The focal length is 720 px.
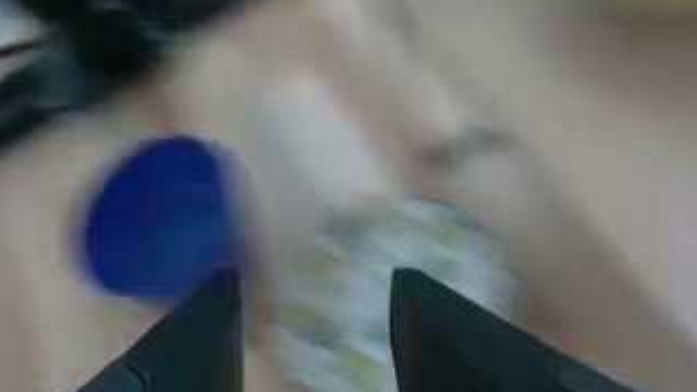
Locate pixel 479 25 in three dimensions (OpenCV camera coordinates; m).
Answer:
(0.055, -0.074, 0.316)

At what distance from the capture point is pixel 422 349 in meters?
0.092

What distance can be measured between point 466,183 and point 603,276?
9.4cm

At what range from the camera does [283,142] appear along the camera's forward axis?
1.662 ft

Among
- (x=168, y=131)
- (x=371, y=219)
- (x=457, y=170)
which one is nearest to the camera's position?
(x=371, y=219)

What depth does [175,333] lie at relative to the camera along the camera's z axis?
0.081m

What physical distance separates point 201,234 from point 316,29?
0.617 ft

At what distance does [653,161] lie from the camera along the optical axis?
0.861 ft

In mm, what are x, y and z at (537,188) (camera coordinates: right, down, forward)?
(107, -5, 436)

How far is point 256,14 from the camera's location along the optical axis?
58.5cm

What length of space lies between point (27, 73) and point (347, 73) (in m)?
0.297

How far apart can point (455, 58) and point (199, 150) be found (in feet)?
0.734

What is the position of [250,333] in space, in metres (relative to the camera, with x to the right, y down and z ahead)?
(-0.061, 0.084, 0.435)

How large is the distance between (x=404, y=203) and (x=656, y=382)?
0.145 meters

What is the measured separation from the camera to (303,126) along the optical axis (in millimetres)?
509

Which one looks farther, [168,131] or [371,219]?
[168,131]

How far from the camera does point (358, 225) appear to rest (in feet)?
1.312

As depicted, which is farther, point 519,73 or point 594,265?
point 594,265

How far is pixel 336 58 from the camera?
0.535 m

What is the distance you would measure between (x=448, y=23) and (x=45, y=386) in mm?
343

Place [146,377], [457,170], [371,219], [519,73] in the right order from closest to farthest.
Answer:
[146,377], [519,73], [371,219], [457,170]

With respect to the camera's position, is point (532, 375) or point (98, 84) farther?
point (98, 84)

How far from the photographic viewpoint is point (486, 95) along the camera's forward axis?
0.296m
